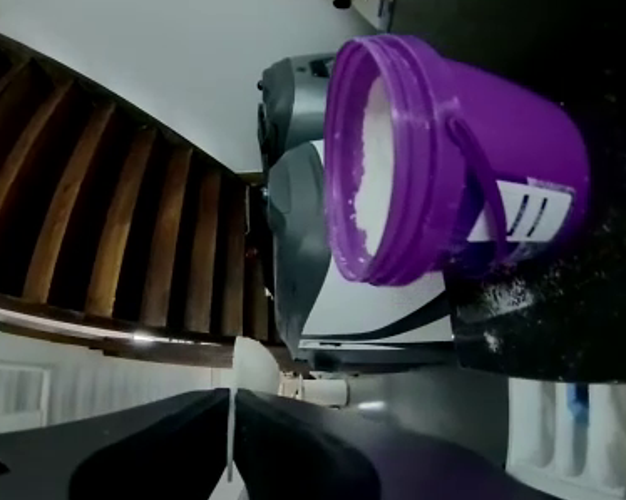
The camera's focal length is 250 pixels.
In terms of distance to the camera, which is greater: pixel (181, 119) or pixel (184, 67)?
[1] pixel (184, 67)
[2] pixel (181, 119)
[2]
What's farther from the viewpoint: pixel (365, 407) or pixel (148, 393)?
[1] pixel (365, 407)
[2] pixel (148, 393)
[1]
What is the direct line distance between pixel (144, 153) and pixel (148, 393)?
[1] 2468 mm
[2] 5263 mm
[1]
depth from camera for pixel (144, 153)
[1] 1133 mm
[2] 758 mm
[1]
